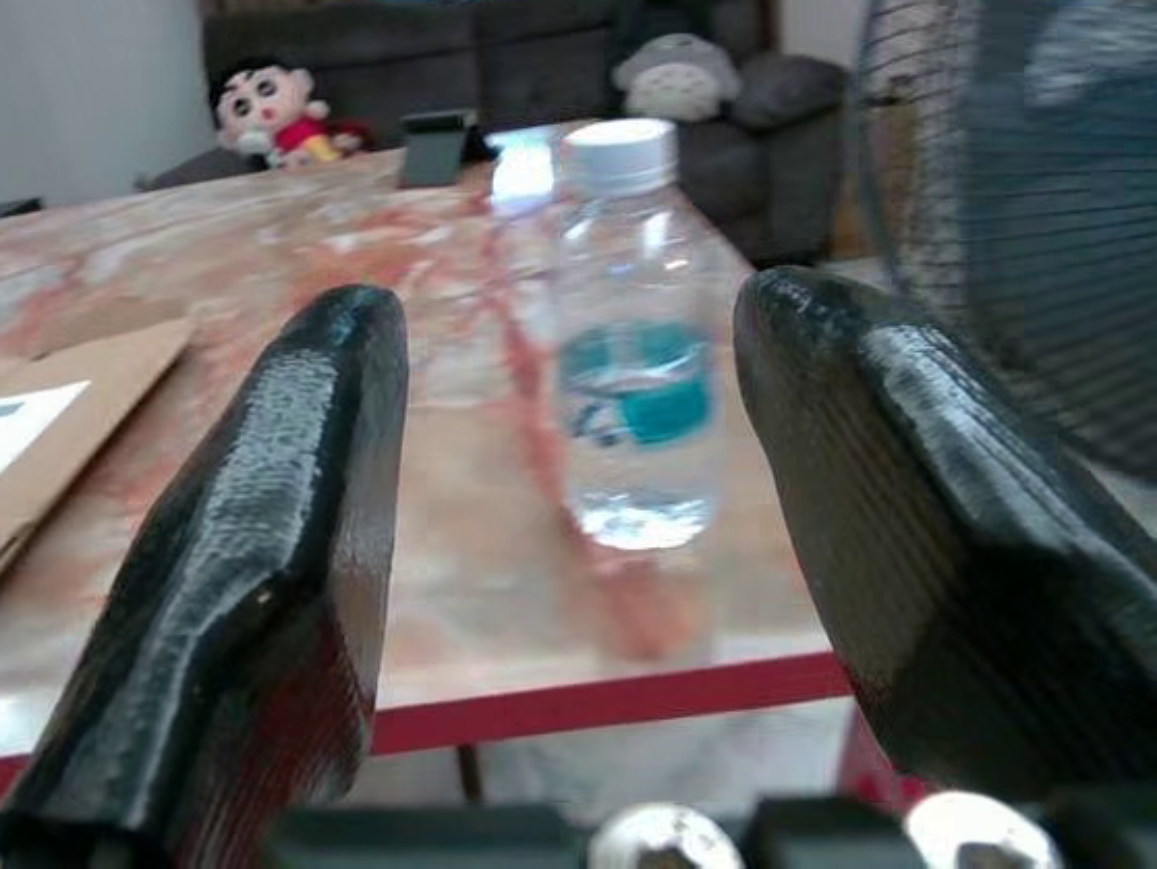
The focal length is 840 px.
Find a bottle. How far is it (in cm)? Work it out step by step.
Pixel: (639, 393)
Endpoints: (558, 337), (712, 330)
Apparent size = √((712 - 558)² + (337 - 330)²) = 154 px
Physical size ≈ 4.9 cm
Depth = focal length · physical size / apparent size = 840 · 4.9 / 154 = 26.7 cm
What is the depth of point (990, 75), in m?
0.357
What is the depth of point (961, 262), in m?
0.384
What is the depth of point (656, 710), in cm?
24.4
